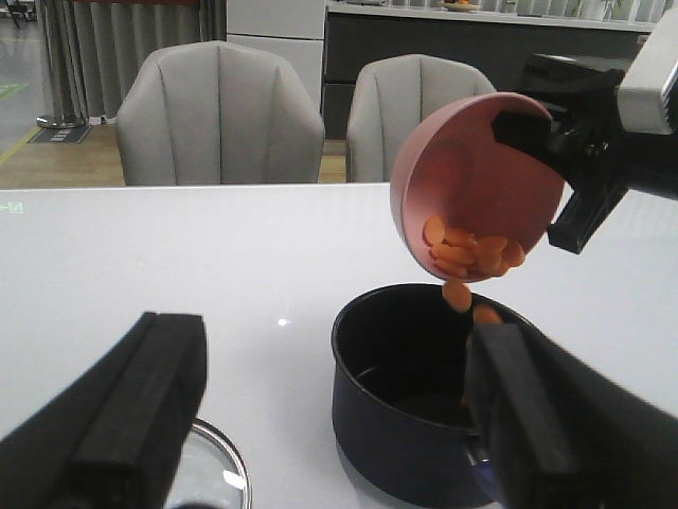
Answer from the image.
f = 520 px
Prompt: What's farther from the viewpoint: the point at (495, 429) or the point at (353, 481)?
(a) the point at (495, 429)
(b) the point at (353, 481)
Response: b

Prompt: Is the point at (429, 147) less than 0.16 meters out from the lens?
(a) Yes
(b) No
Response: b

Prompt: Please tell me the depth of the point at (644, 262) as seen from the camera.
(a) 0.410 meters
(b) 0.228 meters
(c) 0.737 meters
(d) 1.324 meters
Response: c

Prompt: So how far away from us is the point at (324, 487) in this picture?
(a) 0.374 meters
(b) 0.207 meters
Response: a

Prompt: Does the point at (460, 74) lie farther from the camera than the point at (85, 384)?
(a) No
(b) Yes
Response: b

